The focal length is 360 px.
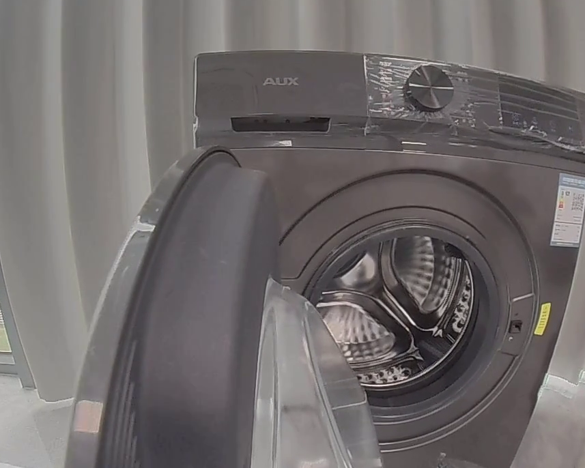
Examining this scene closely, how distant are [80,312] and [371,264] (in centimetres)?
74.6

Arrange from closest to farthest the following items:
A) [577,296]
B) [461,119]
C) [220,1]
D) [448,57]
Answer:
[461,119] < [220,1] < [448,57] < [577,296]

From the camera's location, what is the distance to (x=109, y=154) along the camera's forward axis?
2.608 ft

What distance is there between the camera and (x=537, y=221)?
472 millimetres

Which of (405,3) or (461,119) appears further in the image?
(405,3)

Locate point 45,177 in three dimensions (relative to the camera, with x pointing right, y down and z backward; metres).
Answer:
(-0.625, -0.164, -0.789)

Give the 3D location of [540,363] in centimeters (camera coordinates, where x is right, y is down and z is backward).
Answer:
(43.1, 20.6, -51.6)

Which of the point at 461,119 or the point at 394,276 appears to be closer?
the point at 461,119

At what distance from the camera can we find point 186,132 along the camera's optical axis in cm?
82.1

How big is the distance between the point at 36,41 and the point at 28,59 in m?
0.050

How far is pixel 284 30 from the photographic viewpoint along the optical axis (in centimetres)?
82.0

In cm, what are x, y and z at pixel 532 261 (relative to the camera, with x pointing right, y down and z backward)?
(36.4, 3.1, -48.5)

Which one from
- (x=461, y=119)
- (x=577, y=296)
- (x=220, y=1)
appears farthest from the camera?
(x=577, y=296)

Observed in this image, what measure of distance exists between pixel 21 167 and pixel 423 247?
1.015 metres

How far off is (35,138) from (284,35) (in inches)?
26.38

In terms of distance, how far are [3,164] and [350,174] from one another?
879 millimetres

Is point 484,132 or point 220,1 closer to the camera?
point 484,132

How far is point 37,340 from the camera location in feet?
2.754

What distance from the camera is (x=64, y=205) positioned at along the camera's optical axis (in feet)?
2.540

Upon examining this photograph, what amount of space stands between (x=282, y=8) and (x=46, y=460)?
4.244 feet

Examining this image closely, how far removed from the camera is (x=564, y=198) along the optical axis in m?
0.468

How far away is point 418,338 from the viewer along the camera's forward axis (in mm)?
805

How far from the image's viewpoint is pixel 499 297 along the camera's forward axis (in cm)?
49.9
